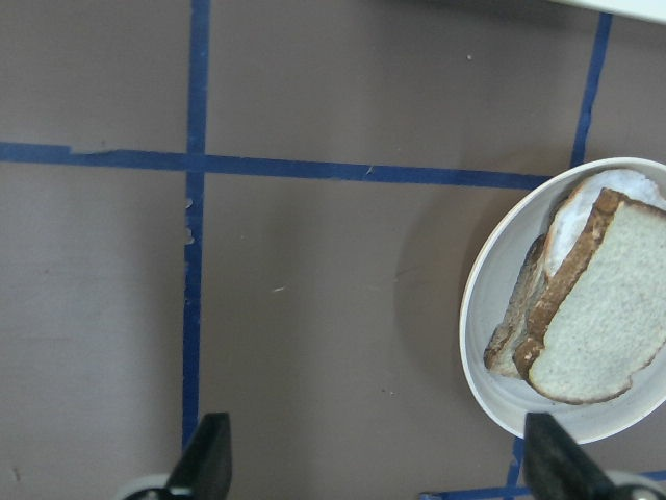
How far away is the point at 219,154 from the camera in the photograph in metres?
0.27

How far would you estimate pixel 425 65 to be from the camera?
281 millimetres

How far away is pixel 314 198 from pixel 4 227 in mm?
168

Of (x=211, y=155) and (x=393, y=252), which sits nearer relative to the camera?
(x=211, y=155)

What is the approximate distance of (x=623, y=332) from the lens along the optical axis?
31.1 cm

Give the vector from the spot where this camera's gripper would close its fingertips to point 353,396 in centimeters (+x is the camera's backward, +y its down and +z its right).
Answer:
(-16.6, 4.0, -0.1)

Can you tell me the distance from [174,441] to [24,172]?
18.2cm

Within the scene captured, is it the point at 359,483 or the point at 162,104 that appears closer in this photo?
the point at 162,104

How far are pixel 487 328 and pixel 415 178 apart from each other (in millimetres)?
115

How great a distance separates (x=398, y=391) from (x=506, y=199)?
0.15 metres

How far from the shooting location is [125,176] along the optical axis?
10.35 inches

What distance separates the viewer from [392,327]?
1.048 ft

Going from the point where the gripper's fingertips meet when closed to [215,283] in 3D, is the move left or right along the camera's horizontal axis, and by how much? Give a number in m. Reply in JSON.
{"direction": "left", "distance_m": 0.084}

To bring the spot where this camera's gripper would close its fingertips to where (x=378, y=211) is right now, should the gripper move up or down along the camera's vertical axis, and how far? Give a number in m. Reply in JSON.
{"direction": "up", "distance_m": 0.082}

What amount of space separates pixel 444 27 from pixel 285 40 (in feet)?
0.30

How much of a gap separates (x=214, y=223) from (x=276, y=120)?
68mm

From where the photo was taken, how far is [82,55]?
24.4 cm

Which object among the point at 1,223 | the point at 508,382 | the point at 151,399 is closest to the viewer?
the point at 1,223

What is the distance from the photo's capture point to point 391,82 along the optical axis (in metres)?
0.28

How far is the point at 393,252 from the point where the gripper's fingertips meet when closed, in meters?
0.16

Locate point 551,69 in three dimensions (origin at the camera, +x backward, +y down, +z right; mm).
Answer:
(-297, -112, 133)

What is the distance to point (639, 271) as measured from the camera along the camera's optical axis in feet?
0.96

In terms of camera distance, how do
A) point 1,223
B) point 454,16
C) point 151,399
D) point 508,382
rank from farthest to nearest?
point 508,382
point 151,399
point 454,16
point 1,223

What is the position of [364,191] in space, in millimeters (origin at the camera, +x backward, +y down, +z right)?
(-292, -37, 18)

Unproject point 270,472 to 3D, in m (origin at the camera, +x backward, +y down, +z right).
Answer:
(-0.328, 0.150, -0.045)

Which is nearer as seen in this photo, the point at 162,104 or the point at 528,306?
the point at 162,104

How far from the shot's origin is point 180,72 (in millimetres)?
255
